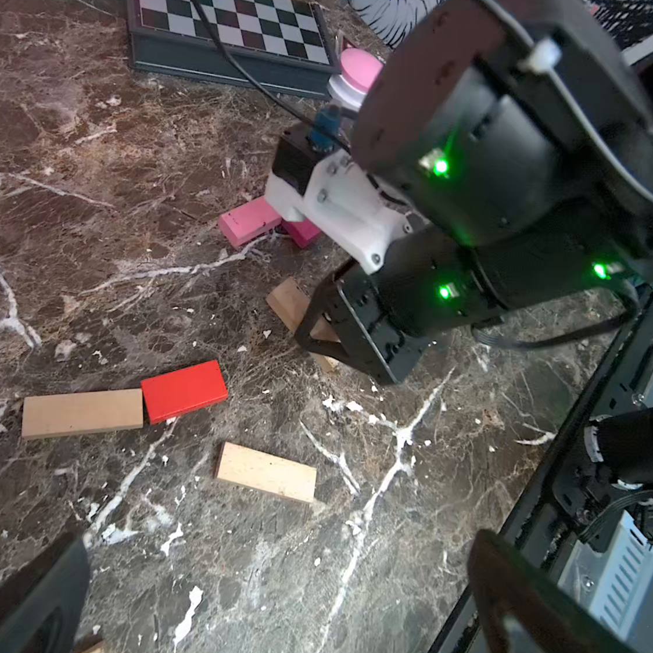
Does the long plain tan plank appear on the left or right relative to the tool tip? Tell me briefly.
Confirmed: left.
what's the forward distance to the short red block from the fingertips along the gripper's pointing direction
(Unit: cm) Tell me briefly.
About 18.2 cm, forward only.
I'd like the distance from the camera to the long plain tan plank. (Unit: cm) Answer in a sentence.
It's 26.9 cm away.
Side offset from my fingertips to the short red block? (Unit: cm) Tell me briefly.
Should be 6.7 cm left.
